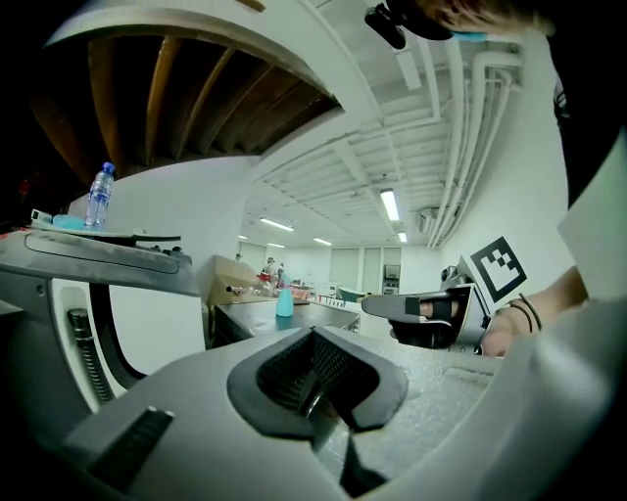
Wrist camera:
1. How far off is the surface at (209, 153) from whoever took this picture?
122.8 cm
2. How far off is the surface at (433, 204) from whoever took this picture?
254.9 cm
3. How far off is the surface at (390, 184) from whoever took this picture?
203.6 cm
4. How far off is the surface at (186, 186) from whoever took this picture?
114.0 cm
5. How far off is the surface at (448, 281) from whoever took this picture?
14.1 cm
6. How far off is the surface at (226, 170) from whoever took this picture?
149.5 cm
